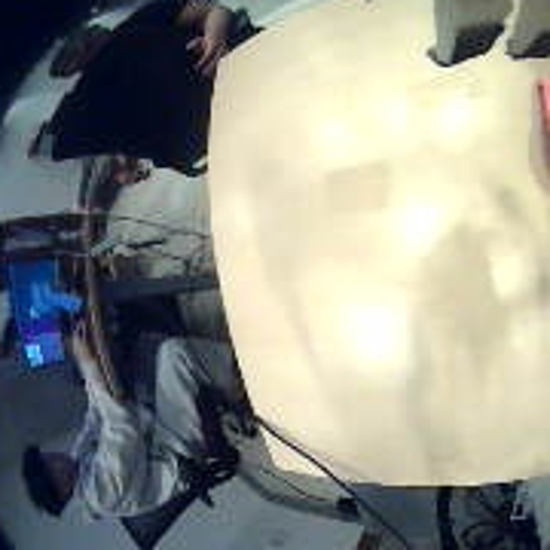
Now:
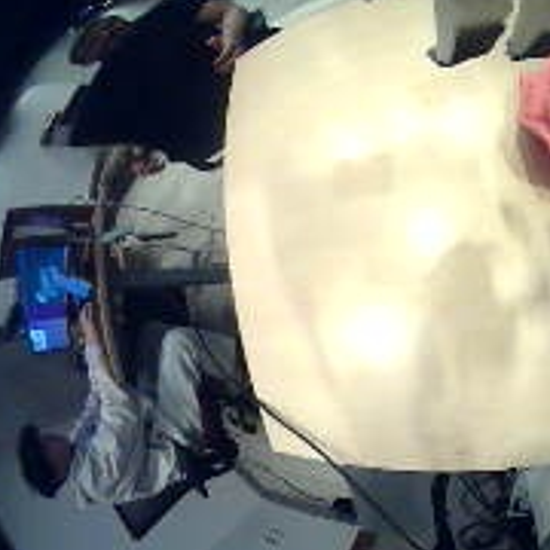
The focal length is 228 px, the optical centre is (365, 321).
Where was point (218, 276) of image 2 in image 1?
[209, 282]
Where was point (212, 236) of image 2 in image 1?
[202, 242]
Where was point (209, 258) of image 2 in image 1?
[200, 264]
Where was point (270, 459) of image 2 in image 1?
[269, 462]
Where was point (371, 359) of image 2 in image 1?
[369, 372]
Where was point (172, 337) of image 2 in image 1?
[167, 348]
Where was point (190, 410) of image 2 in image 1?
[190, 421]
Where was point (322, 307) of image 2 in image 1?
[317, 319]
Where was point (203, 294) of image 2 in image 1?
[195, 301]
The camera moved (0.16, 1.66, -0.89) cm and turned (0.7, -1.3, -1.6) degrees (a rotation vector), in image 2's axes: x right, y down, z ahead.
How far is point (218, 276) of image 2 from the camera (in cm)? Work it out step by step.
In image 1: (209, 282)
Lens distortion: too large to triangulate
Depth by eye ≈ 101.1 cm
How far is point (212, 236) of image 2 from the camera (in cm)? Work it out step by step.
In image 1: (202, 242)
Lens distortion: too large to triangulate
Depth by eye ≈ 130.9 cm
